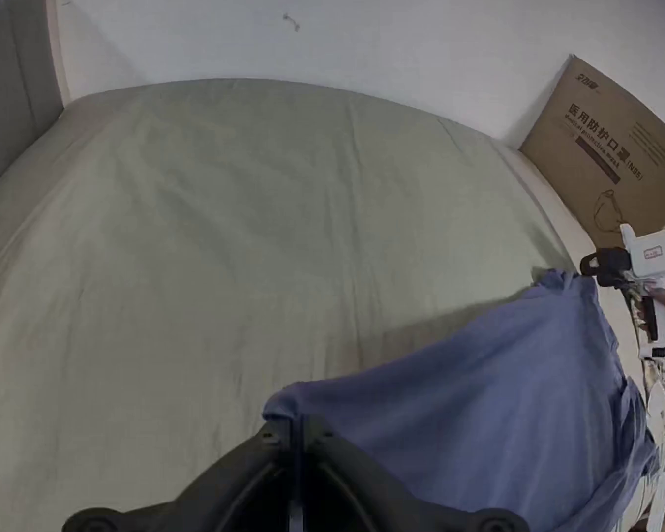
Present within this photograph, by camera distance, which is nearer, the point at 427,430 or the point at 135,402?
the point at 135,402

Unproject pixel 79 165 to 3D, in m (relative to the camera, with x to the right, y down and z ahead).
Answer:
(-0.354, -0.161, 0.275)

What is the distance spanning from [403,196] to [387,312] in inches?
7.69

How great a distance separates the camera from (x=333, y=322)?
0.750ft

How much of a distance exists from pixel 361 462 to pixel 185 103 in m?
0.597

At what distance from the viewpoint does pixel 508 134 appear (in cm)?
84.5

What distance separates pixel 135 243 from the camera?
0.223 meters

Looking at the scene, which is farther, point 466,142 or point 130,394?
point 466,142

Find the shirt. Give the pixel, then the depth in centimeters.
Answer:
[485, 418], 21.4 centimeters

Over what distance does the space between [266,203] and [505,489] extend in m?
0.384

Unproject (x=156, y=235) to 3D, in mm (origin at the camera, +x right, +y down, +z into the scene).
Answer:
(-170, -34, 235)

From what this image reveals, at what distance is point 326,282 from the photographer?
0.826ft

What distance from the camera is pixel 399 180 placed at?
402 millimetres

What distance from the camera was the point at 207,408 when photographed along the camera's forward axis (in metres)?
0.160

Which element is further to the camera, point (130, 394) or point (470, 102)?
point (470, 102)

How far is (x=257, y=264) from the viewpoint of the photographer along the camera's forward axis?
0.803 feet

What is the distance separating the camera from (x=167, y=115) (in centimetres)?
39.6

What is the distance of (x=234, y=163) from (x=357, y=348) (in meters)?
0.271
